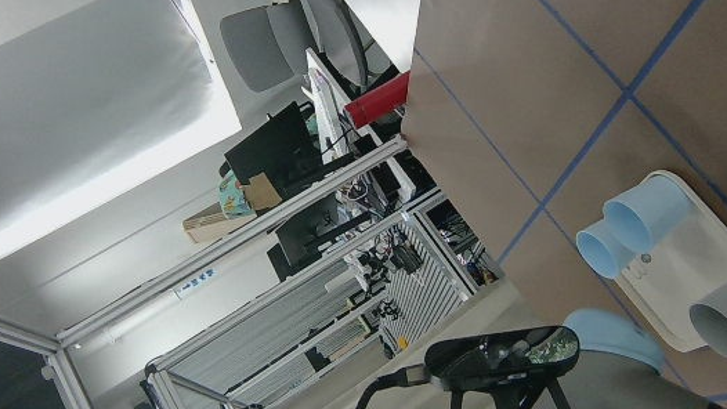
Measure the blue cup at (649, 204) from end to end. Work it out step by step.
Actual span: about 9.7 cm
Edge pixels: (616, 238), (672, 182)
Span in the image = sqrt((672 - 616)^2 + (238 - 182)^2) = 79 px
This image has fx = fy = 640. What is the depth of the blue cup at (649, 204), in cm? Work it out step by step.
Distance from the camera = focal length * actual span / span in the image = 640 * 9.7 / 79 = 78.6 cm
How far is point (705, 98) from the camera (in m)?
0.678
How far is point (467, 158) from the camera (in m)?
1.328
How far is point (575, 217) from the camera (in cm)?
106.0
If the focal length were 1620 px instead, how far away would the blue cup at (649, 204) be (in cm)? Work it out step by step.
Distance from the camera = focal length * actual span / span in the image = 1620 * 9.7 / 79 = 198.9 cm
